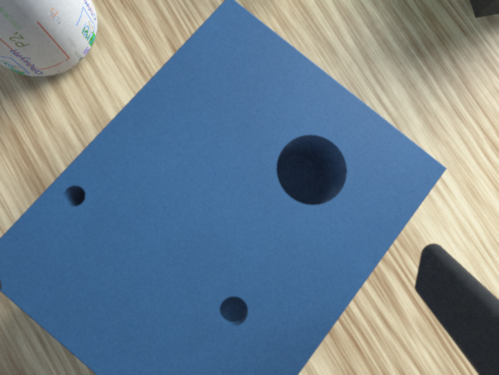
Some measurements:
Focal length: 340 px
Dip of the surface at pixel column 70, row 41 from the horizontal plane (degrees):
90
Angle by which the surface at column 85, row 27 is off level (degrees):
90
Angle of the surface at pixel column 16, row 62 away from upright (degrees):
0
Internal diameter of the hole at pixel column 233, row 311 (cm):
0.9
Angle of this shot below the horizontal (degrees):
81
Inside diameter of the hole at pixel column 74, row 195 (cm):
0.7
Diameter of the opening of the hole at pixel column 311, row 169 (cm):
2.4
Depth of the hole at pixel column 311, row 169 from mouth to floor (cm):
2.9
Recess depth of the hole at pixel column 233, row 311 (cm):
0.6
